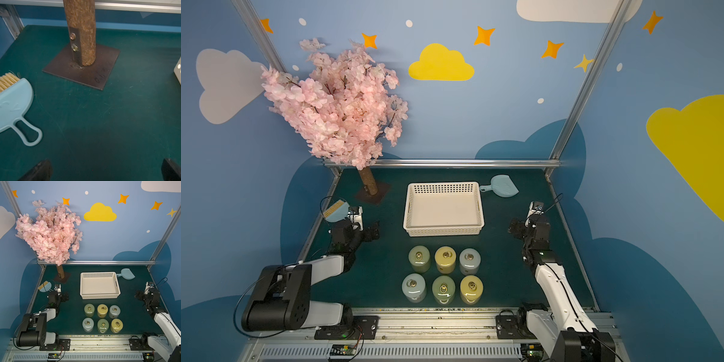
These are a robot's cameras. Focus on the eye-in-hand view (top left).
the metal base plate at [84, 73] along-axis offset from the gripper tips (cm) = 18
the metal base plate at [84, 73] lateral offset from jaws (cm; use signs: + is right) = -5
